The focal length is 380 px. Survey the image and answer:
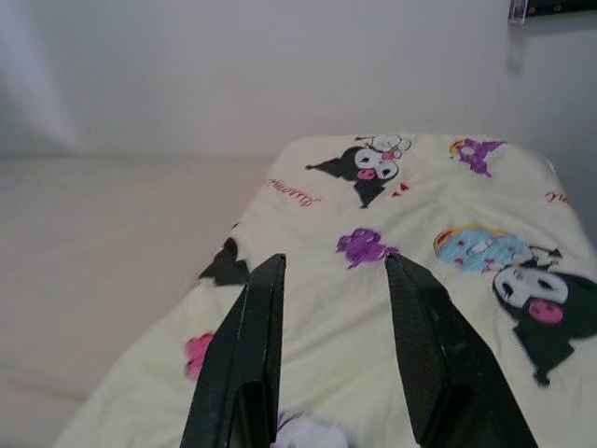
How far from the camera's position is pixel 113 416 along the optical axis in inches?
17.70

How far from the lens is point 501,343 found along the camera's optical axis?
47.7 cm

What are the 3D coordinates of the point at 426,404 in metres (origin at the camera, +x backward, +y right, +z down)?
(-0.075, 0.026, 0.037)

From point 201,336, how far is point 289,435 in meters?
0.186

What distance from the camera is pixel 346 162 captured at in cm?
89.2

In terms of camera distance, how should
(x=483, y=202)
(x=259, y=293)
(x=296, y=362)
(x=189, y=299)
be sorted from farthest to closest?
(x=483, y=202) → (x=189, y=299) → (x=296, y=362) → (x=259, y=293)

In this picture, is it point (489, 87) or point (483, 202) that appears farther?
point (489, 87)

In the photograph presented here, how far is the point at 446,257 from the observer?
24.01 inches

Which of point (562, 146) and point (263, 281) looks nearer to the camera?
point (263, 281)

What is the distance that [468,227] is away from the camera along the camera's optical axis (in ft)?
2.188

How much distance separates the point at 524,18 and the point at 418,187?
17.09 inches

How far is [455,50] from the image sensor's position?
876 mm

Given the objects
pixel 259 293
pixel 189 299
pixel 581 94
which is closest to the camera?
pixel 259 293

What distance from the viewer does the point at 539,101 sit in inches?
34.72

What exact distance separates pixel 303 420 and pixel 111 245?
659mm

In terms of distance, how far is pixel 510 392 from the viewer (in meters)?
0.068

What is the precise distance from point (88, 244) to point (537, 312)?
35.79 inches

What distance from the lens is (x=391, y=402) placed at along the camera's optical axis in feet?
1.372

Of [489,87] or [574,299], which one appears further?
[489,87]

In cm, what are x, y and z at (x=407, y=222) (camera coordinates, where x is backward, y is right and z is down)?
(-70.3, 20.2, 0.7)

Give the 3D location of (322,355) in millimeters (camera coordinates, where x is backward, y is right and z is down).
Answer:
(-477, 30, 171)

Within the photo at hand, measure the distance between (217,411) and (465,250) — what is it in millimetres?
623

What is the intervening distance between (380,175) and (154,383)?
1.980ft
